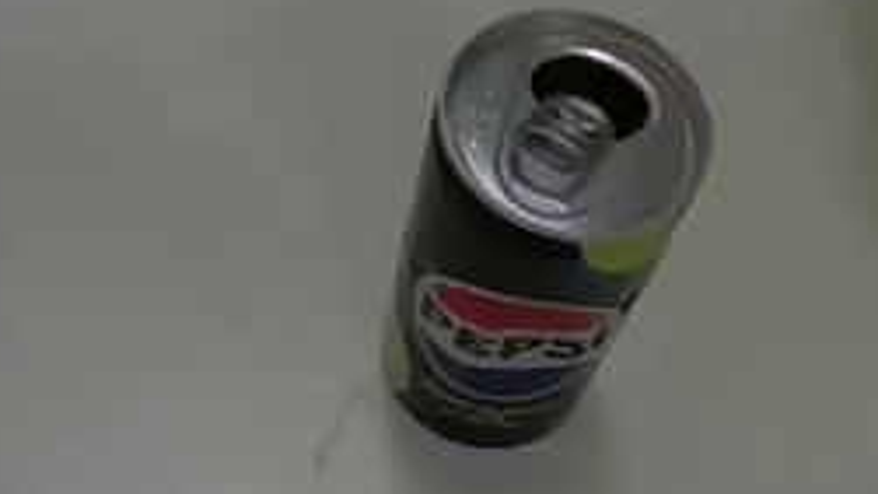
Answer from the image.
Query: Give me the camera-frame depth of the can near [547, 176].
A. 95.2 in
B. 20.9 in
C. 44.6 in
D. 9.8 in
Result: D
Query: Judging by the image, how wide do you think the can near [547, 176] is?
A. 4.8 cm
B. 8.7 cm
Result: A
